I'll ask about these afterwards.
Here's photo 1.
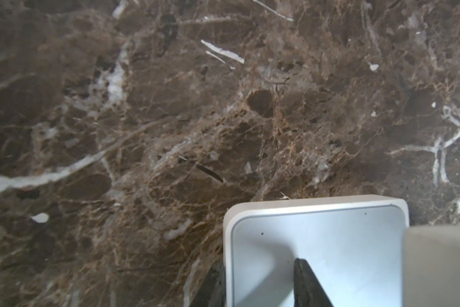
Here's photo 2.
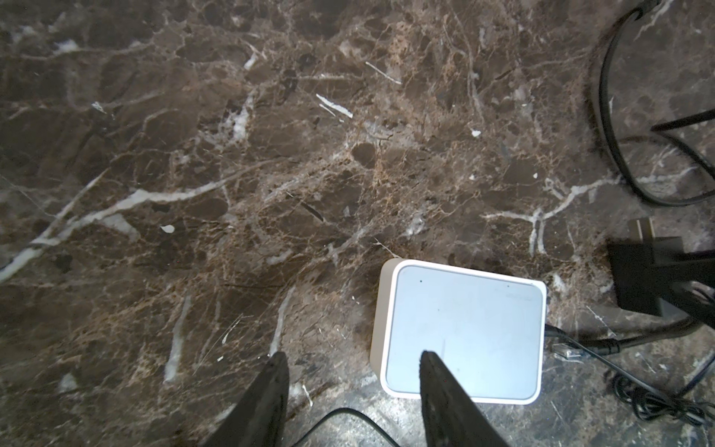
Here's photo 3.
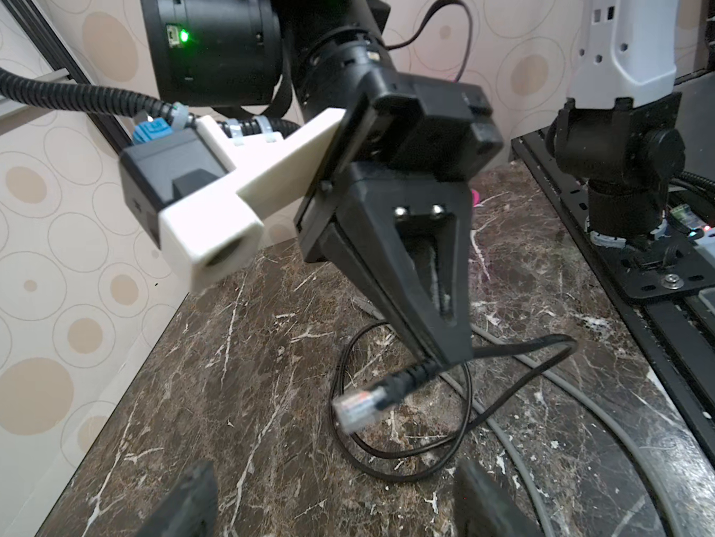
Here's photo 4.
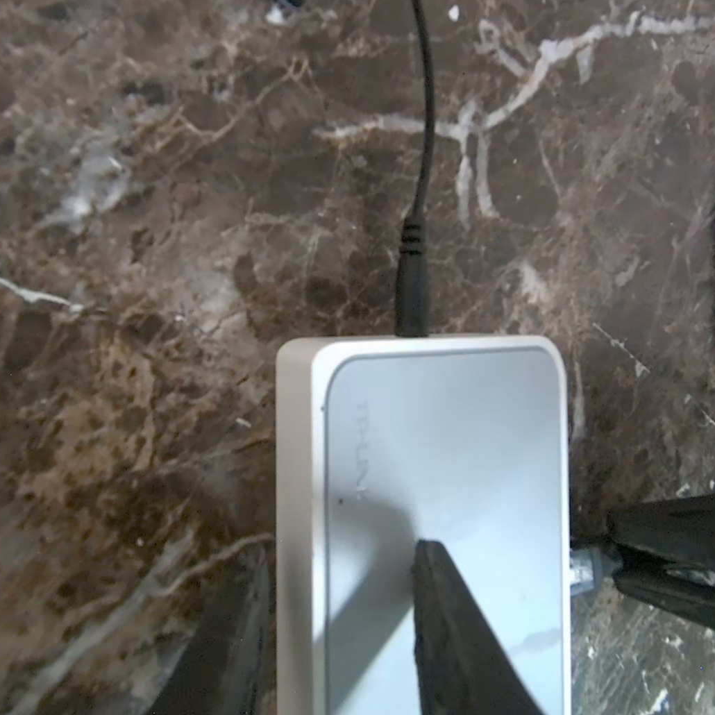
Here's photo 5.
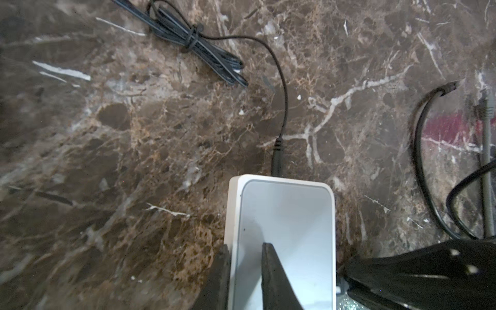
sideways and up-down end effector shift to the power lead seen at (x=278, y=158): Right by 1.1 inches, up by 1.0 inches.
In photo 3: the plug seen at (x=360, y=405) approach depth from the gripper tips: 1.3 inches.
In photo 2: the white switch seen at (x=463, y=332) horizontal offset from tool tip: Right by 2.6 inches.
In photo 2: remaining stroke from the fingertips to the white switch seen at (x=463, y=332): 1.7 inches.
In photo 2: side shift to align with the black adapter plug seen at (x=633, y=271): Right by 8.3 inches.
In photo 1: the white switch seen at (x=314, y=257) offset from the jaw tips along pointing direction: 0.3 inches.
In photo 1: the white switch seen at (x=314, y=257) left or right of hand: Right.
